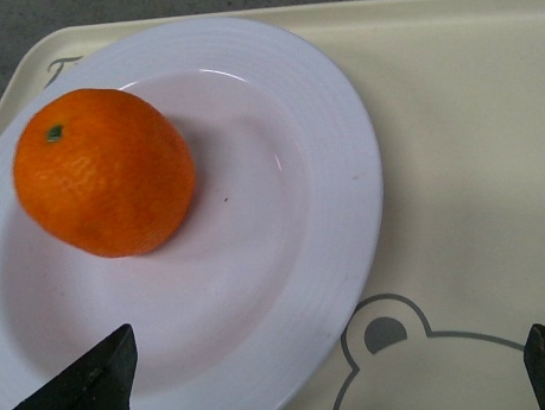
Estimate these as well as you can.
The actual distance between the point at <228, 233> and the point at <234, 166> is close to 3.8 cm.
Looking at the point at <170, 392> and the point at <96, 294>, what sits nearer the lens is the point at <170, 392>.
The difference in camera distance, the point at <417, 105> minus the point at <474, 378>, is 6.0 cm.
The point at <228, 233> has a depth from the camera of 22.3 cm.
Straight-line distance, the point at <96, 294> to the point at <223, 55>: 13.8 cm.
The point at <234, 166> has a depth from the camera of 24.3 cm.
